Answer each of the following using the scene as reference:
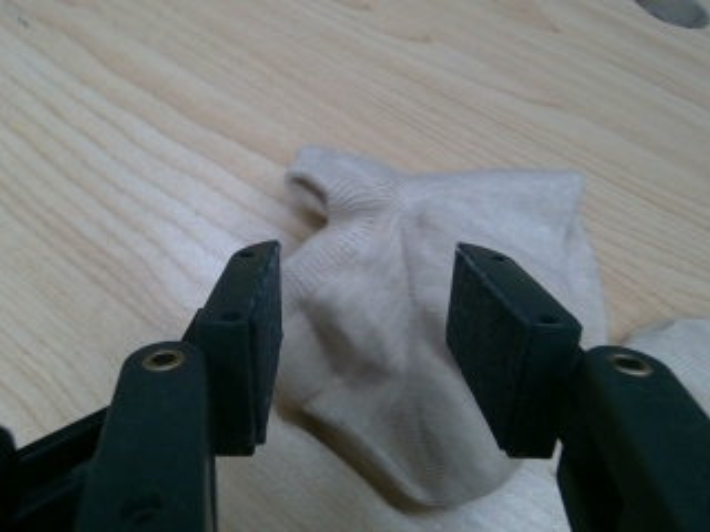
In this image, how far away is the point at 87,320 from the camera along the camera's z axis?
0.397ft

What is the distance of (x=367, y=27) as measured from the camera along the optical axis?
0.716 ft

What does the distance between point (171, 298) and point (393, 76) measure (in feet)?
0.435

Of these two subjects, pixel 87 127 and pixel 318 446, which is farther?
pixel 87 127

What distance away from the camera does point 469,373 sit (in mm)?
91

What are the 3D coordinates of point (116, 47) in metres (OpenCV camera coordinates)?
(-0.091, -0.084, 0.178)

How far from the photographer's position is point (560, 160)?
0.643 feet

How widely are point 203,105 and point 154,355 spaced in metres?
0.128

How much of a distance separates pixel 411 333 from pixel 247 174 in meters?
0.078

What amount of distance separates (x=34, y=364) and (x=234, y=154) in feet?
0.286

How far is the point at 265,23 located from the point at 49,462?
0.194m

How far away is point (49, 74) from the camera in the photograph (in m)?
0.164

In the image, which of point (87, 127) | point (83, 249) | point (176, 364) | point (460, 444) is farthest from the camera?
point (87, 127)

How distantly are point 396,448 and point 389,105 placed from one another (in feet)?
0.433

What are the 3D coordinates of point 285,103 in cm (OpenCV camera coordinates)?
(-2.6, -6.1, 18.0)

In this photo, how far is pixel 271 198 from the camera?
0.507ft

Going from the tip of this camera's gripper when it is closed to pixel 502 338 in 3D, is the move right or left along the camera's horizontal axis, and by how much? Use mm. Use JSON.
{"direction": "right", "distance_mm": 22}

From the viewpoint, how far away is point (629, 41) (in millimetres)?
263

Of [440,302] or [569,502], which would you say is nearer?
[569,502]

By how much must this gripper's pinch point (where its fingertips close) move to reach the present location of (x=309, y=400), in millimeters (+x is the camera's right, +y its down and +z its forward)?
(-14, 27, 8)

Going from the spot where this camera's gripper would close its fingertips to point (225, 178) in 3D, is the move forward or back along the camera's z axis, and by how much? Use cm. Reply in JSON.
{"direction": "forward", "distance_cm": 4.2}

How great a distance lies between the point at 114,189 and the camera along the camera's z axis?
14.4 cm

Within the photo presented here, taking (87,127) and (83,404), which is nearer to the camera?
(83,404)

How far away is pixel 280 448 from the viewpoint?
115 mm

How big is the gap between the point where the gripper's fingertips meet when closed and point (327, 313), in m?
0.013

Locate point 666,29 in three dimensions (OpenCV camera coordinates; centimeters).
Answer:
(17.4, -13.2, 27.8)

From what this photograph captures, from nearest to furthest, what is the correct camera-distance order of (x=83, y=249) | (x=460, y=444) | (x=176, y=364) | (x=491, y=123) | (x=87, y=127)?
(x=176, y=364)
(x=460, y=444)
(x=83, y=249)
(x=87, y=127)
(x=491, y=123)
